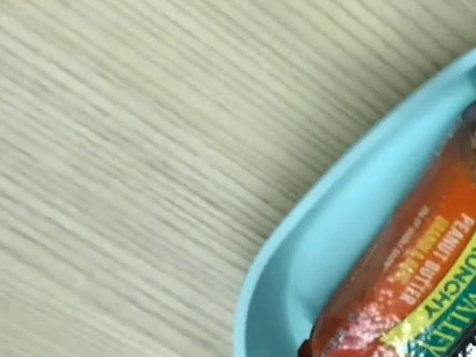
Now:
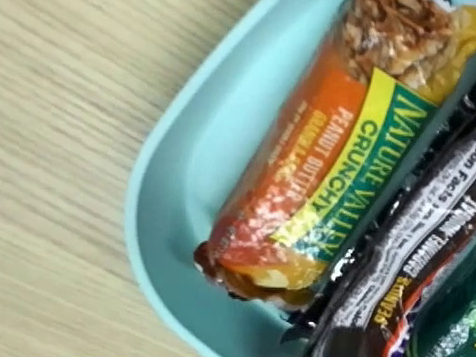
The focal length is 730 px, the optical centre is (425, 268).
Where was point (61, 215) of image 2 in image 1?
[160, 307]
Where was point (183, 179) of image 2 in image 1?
[287, 276]
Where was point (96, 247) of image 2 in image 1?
[188, 339]
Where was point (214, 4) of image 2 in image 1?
[338, 107]
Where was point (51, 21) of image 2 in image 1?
[174, 119]
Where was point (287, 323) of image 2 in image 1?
out of view
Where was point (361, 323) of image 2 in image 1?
out of view
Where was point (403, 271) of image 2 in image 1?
out of view
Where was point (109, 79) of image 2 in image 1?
[224, 175]
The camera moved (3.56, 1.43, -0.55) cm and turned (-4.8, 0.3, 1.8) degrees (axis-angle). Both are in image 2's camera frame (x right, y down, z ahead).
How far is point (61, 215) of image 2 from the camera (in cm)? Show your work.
Match in image 1: (160, 307)
Lens distortion: small
Corrected for the turn = (160, 307) rotated by (4.8, -0.3, -1.8) degrees = (156, 254)
Parallax in x = 156 − 61 = 95 px
Pixels from centre = 156 − 425 = -269 px
Depth = (focal length × move right − pixels from centre × move ahead) / parallax = (730 × 3.56 − (-269) × (-0.55)) / 95 = (2598.8 − 147.95) / 95 = 2450.85 / 95 = 25.8 cm
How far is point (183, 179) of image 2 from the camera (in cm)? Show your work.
Match in image 1: (287, 276)
Lens distortion: small
Corrected for the turn = (287, 276) rotated by (4.8, -0.3, -1.8) degrees = (282, 219)
Parallax in x = 282 − 183 = 99 px
Pixels from centre = 282 − 425 = -143 px
Depth = (focal length × move right − pixels from centre × move ahead) / parallax = (730 × 3.56 − (-143) × (-0.55)) / 99 = (2598.8 − 78.65) / 99 = 2520.15 / 99 = 25.5 cm
